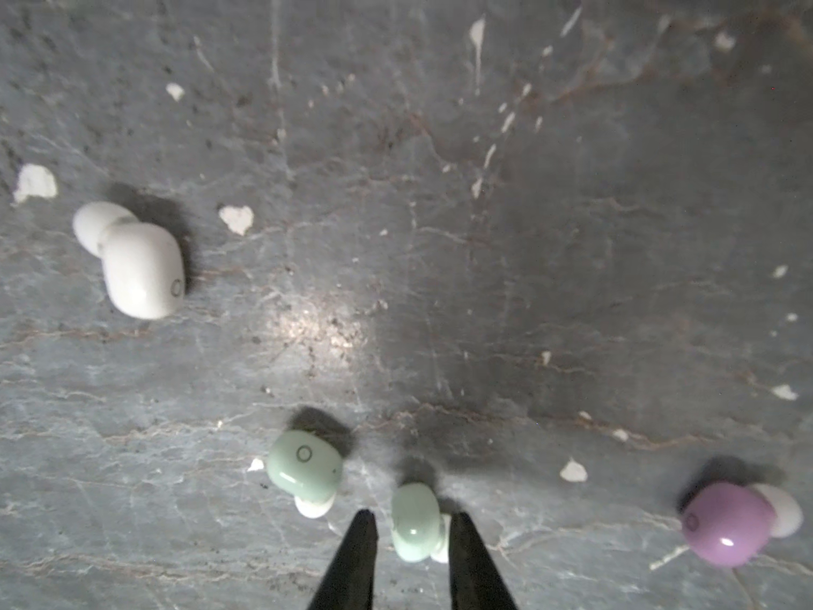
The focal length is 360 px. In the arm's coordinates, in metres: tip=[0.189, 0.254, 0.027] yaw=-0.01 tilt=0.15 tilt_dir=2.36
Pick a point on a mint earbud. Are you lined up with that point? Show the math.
Mint earbud: pixel (415, 521)
Spot straight below the gripper: (414, 495)
Error right in the image ≈ 0.001 m
Error up in the image ≈ -0.005 m
Image right, in the arm's axes = (cos(yaw), sin(yaw)) = (cos(-0.01), sin(-0.01)) = (1.000, -0.010)
Image up, in the arm's axes = (-sin(yaw), cos(yaw)) = (0.010, 1.000)
Move = error right · image right + error up · image up = 0.001 · (1.000, -0.010) + (-0.005) · (0.010, 1.000) = (0.001, -0.005) m
Target = tip + move = (0.189, 0.254) + (0.001, -0.005) = (0.190, 0.249) m
Length of the move = √(0.001² + (-0.005)²) = 0.005 m
Lined up (within 0.02 m)? 0.005 < 0.02, so yes
